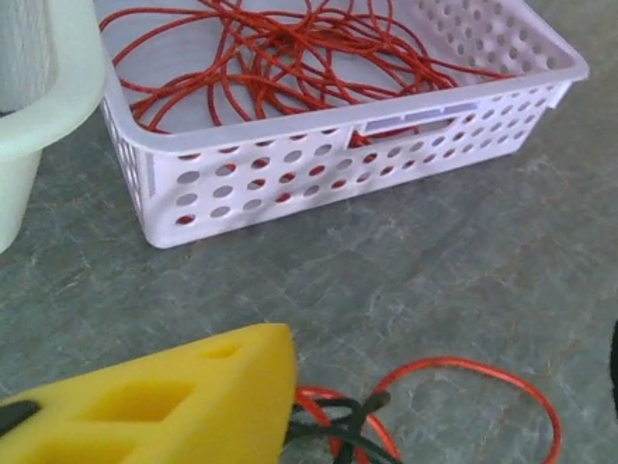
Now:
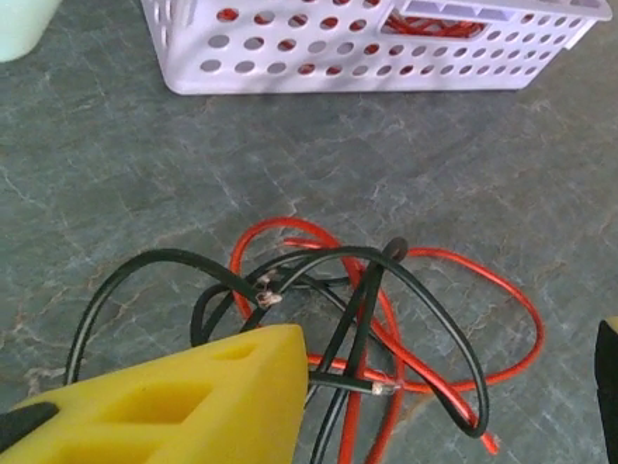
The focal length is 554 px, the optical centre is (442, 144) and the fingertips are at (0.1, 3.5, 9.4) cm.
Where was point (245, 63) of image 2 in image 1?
[219, 209]
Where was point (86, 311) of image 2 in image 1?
out of view
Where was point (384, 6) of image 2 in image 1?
[343, 131]
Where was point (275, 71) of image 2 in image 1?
[252, 206]
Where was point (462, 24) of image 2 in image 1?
[430, 122]
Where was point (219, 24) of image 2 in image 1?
[182, 186]
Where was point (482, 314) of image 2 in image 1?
[494, 419]
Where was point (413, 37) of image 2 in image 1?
[384, 143]
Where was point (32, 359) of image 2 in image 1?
out of view
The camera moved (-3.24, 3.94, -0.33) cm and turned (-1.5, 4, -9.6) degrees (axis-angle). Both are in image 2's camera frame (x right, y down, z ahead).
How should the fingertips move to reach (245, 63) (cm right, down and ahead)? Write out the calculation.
In image 1: (219, 209)
Lens distortion: small
Corrected for the turn = (219, 209) rotated by (1.5, -4, 9.6) degrees = (166, 154)
Disparity in y = 154 - 63 = 91 px
Pixels from centre = 154 - 144 = 10 px
Depth = (focal length * move down - pixels from centre * move ahead) / disparity = (554 * 3.94 - 10 * (-0.33)) / 91 = (2182.76 - (-3.3)) / 91 = 2186.06 / 91 = 24.0 cm
Right of the camera = (x - centre x) * depth / focal length = (245 - 442) * 24.0 / 554 = -8.5 cm
Down from the camera = (y - centre y) * depth / focal length = (63 - 144) * 24.0 / 554 = -3.5 cm
Offset = (right, down, depth) - fingertips = (-8.5, -3.5, 24.0) - (0.1, 3.5, 9.4) = (-8.6, -7.0, 14.6) cm
Would the fingertips close on that exact spot? no
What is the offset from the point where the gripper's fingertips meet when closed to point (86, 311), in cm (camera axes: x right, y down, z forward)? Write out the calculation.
In image 1: out of view, so can't triangulate
Depth ~ 16.5 cm
Right of the camera = (x - centre x) * depth / focal length = (86 - 442) * 16.5 / 554 = -10.6 cm
Down from the camera = (y - centre y) * depth / focal length = (311 - 144) * 16.5 / 554 = 5.0 cm
Offset = (right, down, depth) - fingertips = (-10.6, 5.0, 16.5) - (0.1, 3.5, 9.4) = (-10.7, 1.5, 7.1) cm
Would the fingertips close on that exact spot? no
